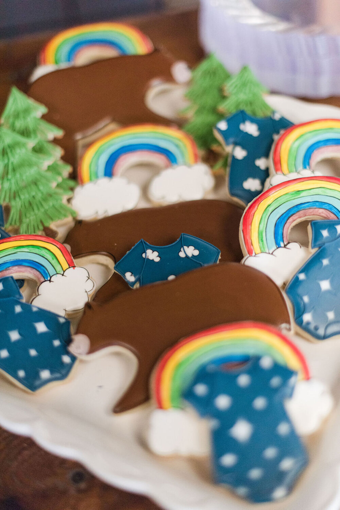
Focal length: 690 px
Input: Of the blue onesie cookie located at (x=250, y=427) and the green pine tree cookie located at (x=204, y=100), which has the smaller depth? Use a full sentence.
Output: Of the green pine tree cookie located at (x=204, y=100) and the blue onesie cookie located at (x=250, y=427), the one nearer the lens is the blue onesie cookie.
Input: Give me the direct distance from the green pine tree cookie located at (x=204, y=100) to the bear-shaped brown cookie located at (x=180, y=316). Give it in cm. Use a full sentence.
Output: The real-world distance between the green pine tree cookie located at (x=204, y=100) and the bear-shaped brown cookie located at (x=180, y=316) is approximately 18.9 centimetres.
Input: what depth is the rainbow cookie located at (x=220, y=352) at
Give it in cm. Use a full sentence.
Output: The distance from the camera to the rainbow cookie located at (x=220, y=352) is 31.9 centimetres.
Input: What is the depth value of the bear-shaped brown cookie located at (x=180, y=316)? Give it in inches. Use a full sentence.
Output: In this image, the depth of the bear-shaped brown cookie located at (x=180, y=316) is roughly 13.3 inches.
